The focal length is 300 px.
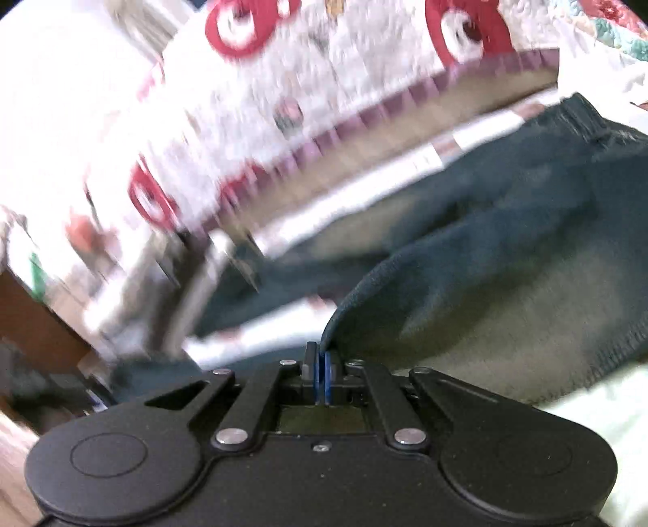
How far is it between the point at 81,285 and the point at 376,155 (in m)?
1.145

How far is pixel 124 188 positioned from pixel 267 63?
2.001 feet

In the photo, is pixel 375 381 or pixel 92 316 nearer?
pixel 375 381

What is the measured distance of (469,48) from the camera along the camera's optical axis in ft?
1.202

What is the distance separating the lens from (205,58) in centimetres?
50.4

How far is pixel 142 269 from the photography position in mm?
570

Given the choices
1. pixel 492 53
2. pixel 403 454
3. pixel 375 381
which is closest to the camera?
pixel 403 454

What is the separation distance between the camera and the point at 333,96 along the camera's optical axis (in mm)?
529

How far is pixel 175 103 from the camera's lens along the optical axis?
584 mm

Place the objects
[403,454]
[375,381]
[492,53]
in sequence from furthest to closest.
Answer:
1. [492,53]
2. [375,381]
3. [403,454]

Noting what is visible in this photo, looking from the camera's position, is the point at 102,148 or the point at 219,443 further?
the point at 102,148

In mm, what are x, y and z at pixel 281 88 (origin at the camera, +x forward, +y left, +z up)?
(532, 83, 408)

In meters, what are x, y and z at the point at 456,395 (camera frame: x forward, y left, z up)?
(0.074, -0.037, -0.030)

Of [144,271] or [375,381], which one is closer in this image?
[375,381]

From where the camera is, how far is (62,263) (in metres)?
0.880

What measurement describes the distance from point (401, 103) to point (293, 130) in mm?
236

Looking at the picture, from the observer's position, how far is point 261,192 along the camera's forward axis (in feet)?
2.362

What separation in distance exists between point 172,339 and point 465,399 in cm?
63.9

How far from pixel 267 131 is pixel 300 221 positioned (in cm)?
22.1

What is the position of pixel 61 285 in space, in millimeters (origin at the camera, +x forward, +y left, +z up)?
(856, 1000, 2)

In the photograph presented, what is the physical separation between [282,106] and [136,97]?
44.1 cm

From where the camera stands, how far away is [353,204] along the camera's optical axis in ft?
1.848

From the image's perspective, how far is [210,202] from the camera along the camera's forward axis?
0.761 metres
